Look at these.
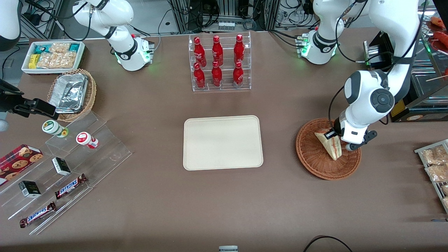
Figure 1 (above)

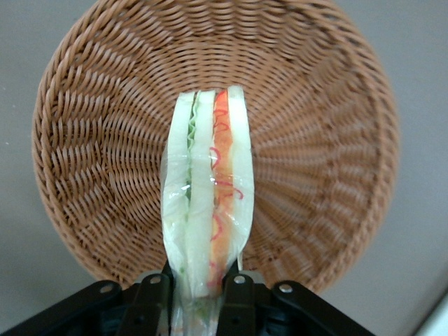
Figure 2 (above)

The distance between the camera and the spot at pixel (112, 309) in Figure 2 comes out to 11cm.
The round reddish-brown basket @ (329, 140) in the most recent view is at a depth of 25cm.
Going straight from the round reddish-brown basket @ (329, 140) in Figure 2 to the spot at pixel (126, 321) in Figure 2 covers 22cm.
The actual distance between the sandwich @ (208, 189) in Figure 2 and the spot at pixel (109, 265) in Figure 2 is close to 16cm.
